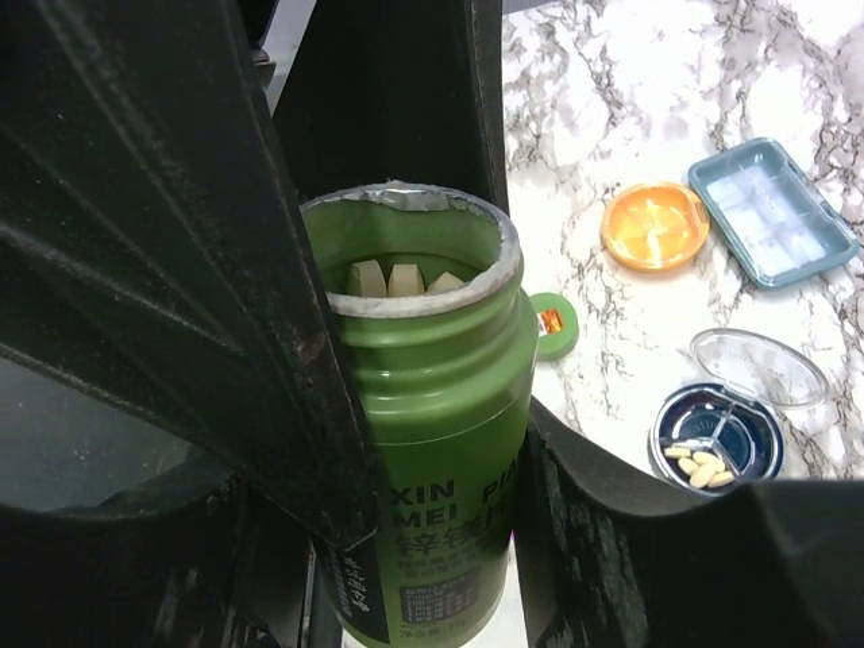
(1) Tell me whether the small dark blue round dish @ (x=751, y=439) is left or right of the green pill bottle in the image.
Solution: right
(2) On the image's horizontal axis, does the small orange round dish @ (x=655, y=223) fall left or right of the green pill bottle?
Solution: right
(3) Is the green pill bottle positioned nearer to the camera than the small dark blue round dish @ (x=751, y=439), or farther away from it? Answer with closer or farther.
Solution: closer
